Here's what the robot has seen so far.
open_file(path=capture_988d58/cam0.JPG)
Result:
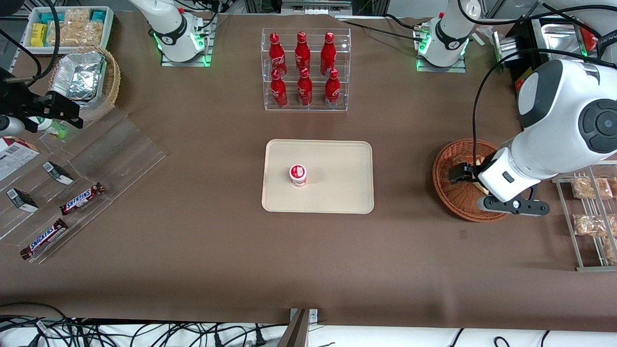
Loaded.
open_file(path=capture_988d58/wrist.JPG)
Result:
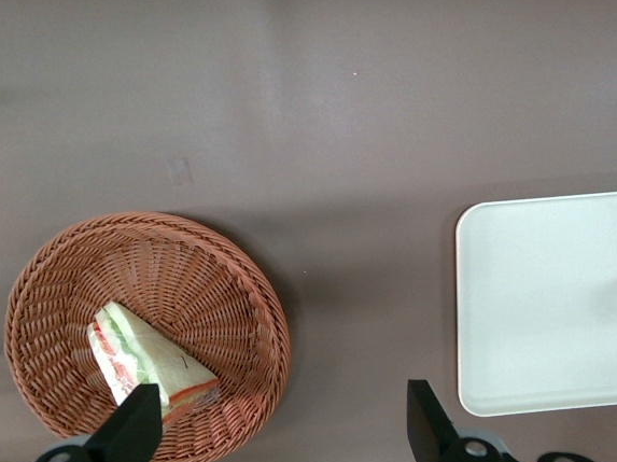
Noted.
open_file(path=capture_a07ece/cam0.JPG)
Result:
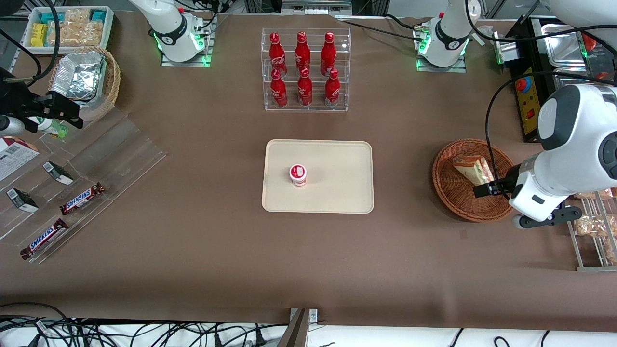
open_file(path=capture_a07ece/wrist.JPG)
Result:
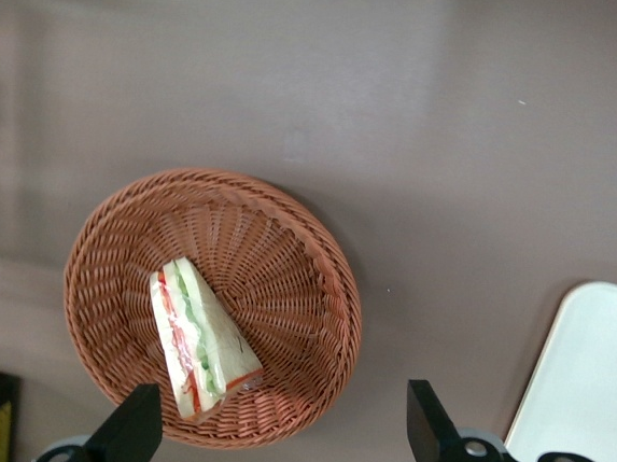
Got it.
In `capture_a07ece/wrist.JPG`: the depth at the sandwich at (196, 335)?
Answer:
~14.7 inches.
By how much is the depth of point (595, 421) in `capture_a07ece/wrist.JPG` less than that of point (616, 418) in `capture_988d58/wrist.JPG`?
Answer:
2.7 inches.
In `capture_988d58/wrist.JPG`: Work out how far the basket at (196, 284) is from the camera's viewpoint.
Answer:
~18.4 inches.
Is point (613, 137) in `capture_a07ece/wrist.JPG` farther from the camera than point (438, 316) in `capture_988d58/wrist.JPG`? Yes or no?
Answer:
No.
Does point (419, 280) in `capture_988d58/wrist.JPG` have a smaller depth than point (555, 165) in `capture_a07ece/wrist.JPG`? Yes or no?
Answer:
No.
